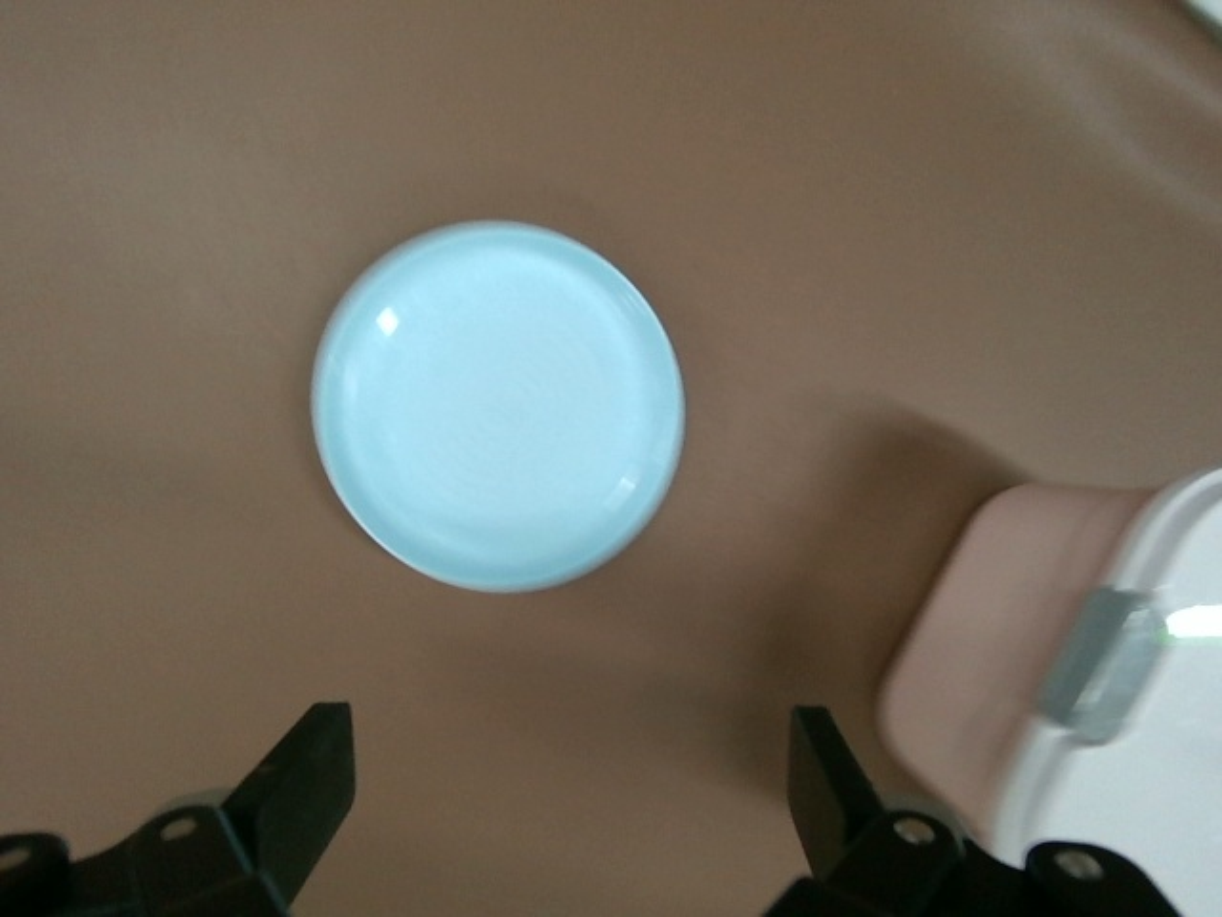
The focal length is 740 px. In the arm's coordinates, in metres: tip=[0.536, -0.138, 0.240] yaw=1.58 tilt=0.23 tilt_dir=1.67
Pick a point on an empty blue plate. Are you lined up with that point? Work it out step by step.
Empty blue plate: pixel (499, 402)
Going straight down, the gripper lands at: (495, 556)
Error right in the image ≈ 0.005 m
Error up in the image ≈ 0.082 m
Image right, in the arm's axes = (cos(yaw), sin(yaw)) = (cos(1.58), sin(1.58)) = (-0.009, 1.000)
Image up, in the arm's axes = (-sin(yaw), cos(yaw)) = (-1.000, -0.009)
Move = error right × image right + error up × image up = 0.005 × (-0.009, 1.000) + 0.082 × (-1.000, -0.009) = (-0.082, 0.004) m
Target = tip + move = (0.536, -0.138) + (-0.082, 0.004) = (0.454, -0.134) m
Distance to move = √((-0.082)² + 0.004²) = 0.082 m
Lined up (within 0.02 m)? 0.082 ≥ 0.02, so no
